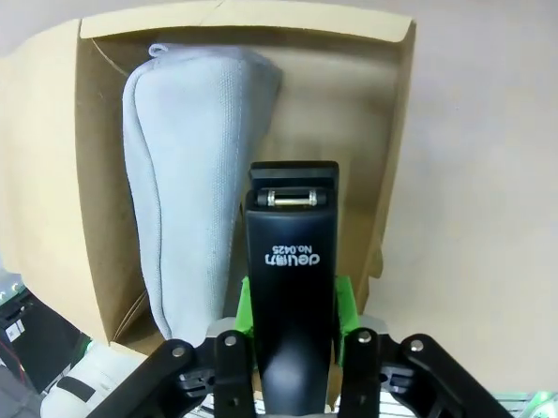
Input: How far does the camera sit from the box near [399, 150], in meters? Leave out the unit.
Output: 0.213
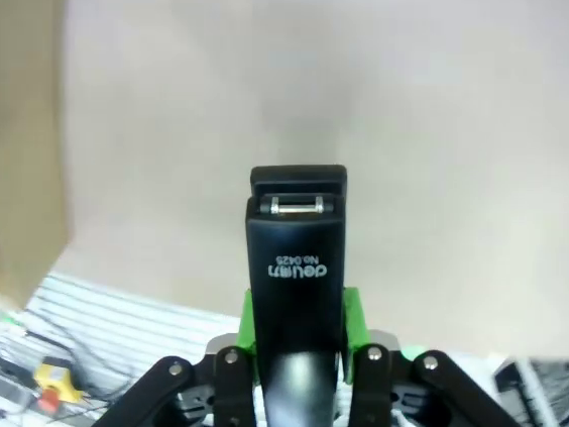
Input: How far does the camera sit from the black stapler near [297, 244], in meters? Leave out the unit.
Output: 0.100
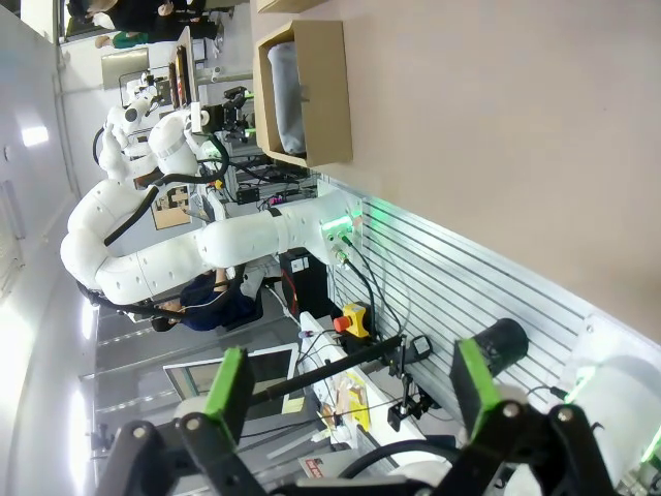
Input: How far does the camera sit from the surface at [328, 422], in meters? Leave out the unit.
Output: 1.194
